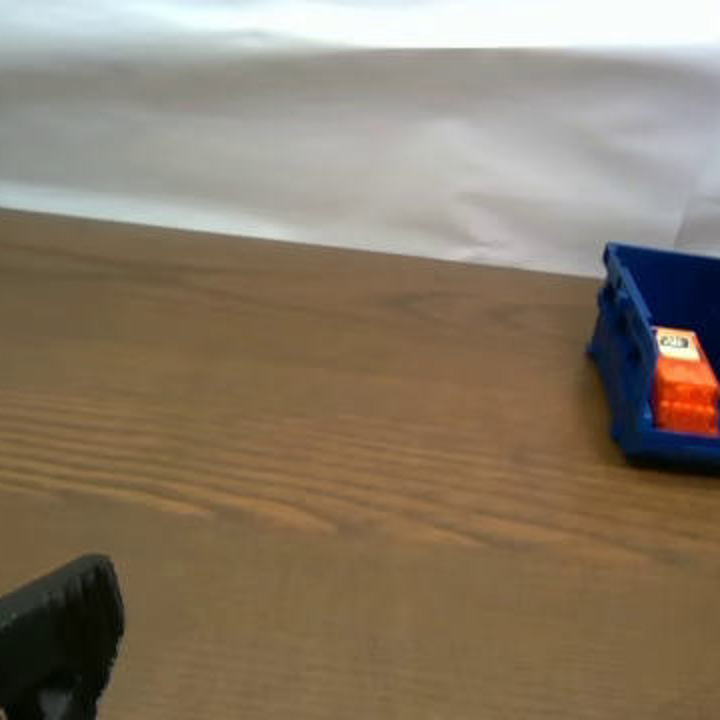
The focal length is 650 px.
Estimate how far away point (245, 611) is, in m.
0.279
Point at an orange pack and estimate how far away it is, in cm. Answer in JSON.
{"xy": [687, 381], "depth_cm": 39.5}
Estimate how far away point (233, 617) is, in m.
0.276
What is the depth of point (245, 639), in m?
0.267
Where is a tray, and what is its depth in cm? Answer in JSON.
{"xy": [697, 451], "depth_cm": 36.9}
